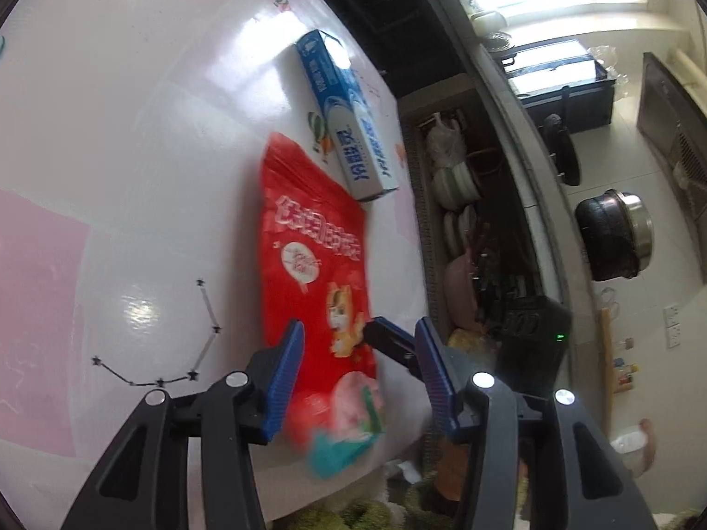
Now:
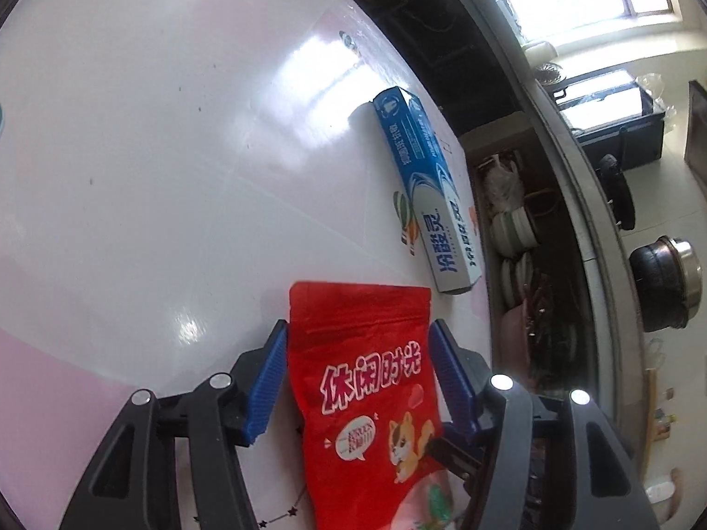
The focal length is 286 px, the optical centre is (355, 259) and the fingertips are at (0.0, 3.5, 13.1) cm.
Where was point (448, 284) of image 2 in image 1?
[362, 192]
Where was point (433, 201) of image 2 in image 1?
[345, 119]
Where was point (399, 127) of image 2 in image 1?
[317, 62]
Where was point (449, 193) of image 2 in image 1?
[361, 113]
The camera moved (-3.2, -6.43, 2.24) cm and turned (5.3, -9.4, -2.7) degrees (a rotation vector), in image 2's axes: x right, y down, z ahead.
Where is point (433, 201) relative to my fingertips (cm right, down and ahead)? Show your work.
In image 1: (345, 119)
Lens distortion: too large to triangulate
Depth by eye ≈ 25.7 cm
Right of the camera ≈ 7.3 cm
Down from the camera ≈ -5.4 cm
Offset = (right, down, depth) - fingertips = (7.3, -5.4, 25.7) - (0.0, 3.5, 13.1) = (7.3, -8.9, 12.6) cm
Between the fingers? no
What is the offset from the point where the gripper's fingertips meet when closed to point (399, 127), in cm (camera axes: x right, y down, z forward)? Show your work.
In image 1: (317, 62)
Lens distortion: too large to triangulate
Depth by eye ≈ 26.4 cm
Right of the camera ≈ 4.3 cm
Down from the camera ≈ -13.2 cm
Offset = (right, down, depth) - fingertips = (4.3, -13.2, 26.4) - (0.0, 3.5, 13.1) = (4.3, -16.7, 13.3) cm
Between the fingers? no
